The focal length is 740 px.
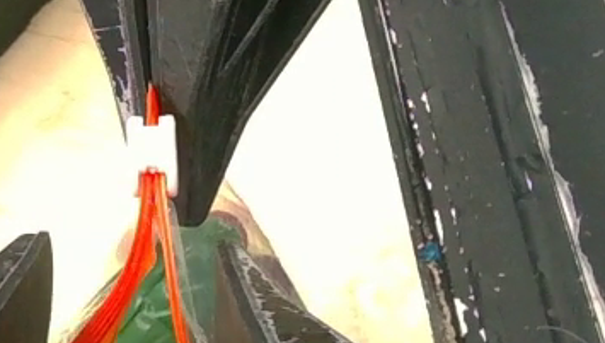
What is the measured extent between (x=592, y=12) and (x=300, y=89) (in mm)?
160

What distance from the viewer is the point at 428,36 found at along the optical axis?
1.410 ft

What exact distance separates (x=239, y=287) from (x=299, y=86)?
324mm

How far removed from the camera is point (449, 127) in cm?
41.3

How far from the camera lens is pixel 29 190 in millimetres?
421

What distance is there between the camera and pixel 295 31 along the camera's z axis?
0.17 m

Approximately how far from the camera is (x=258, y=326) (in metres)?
0.10

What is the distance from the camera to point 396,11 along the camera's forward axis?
1.436 feet

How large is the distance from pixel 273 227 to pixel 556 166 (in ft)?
0.48

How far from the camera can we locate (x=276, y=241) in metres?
0.40

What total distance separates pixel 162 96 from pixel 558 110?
309mm

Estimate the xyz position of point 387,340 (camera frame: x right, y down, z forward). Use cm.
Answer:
(4.0, 8.3, 38.3)

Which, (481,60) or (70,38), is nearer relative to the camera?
(481,60)

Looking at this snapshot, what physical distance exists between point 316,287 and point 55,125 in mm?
184

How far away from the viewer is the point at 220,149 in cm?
16.4

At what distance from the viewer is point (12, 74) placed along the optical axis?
0.45 m

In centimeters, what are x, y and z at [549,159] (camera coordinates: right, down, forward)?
(12.2, -0.7, 40.0)

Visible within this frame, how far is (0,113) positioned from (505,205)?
11.71 inches

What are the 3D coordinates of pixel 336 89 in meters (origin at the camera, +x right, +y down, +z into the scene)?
(0.017, -0.047, 0.428)
